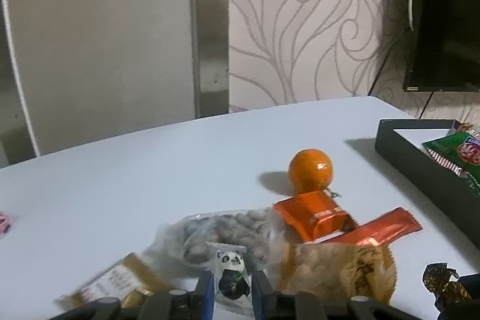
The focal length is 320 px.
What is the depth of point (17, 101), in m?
0.388
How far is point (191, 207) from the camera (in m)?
0.297
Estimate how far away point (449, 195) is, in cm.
27.8
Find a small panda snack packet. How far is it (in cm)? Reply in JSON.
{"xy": [231, 278], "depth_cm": 15.3}
